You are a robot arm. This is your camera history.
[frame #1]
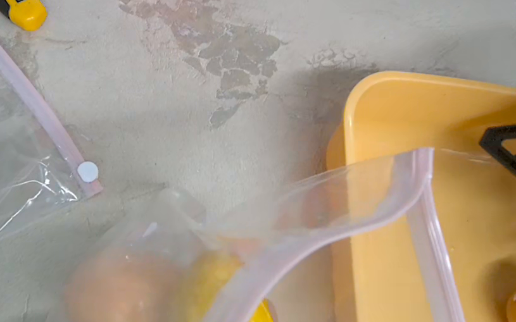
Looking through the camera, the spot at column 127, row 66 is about 0.369 metres away.
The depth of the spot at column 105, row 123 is 0.342 metres.
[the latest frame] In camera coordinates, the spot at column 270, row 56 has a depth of 0.416 metres.
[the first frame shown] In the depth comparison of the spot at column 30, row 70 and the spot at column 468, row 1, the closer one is the spot at column 30, row 70.
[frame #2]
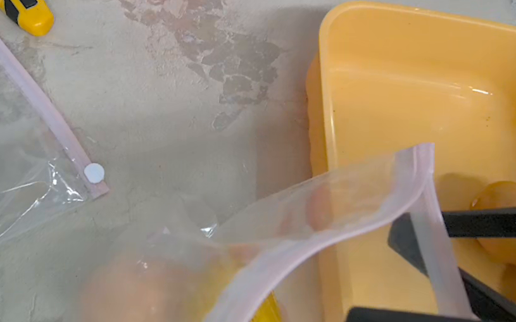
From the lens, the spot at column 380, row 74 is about 0.448 metres away.
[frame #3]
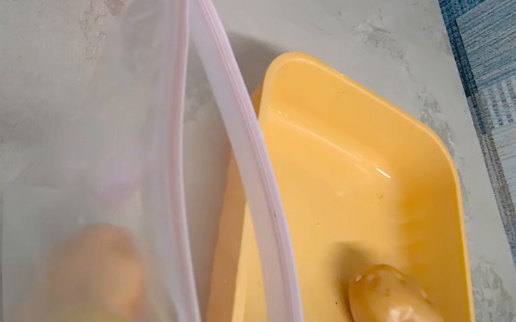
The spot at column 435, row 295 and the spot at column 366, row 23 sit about 0.352 metres from each other.
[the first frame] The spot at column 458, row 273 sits 0.370 metres from the camera.
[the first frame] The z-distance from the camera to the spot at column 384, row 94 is 0.352 metres.
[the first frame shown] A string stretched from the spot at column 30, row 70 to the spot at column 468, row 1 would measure 0.481 metres.
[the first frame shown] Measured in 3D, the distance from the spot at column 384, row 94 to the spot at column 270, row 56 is 0.118 metres.
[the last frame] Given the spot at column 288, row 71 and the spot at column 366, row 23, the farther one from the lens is the spot at column 366, row 23.
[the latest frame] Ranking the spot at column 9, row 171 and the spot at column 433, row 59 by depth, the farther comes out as the spot at column 433, row 59.
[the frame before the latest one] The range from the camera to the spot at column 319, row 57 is 0.359 metres.
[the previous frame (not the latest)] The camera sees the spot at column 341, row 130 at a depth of 0.414 metres.
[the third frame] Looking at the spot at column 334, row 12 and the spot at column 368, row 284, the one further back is the spot at column 334, row 12.
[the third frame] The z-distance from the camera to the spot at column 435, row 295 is 0.425 metres.
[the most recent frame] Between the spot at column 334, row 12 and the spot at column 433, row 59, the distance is 0.207 metres.
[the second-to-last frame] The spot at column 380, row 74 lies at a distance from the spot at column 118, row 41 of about 0.261 metres.
